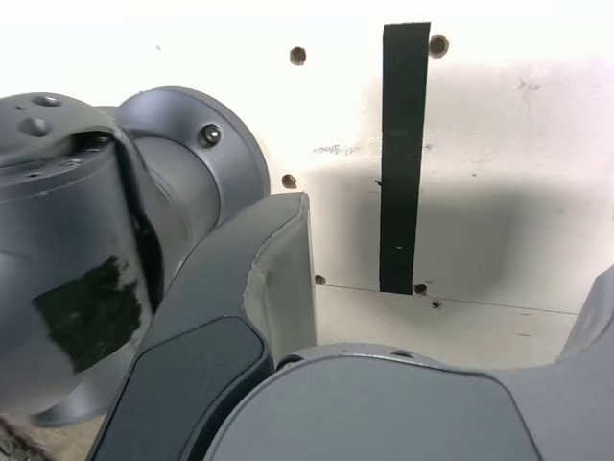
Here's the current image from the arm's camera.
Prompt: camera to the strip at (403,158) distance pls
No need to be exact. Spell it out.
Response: Nineteen centimetres.

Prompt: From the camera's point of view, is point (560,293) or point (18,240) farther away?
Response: Point (560,293).

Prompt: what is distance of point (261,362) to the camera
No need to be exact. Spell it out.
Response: Six centimetres.

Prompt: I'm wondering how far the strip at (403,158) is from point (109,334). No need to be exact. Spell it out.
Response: Fifteen centimetres.

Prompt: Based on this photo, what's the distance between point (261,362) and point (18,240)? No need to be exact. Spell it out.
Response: Nine centimetres.

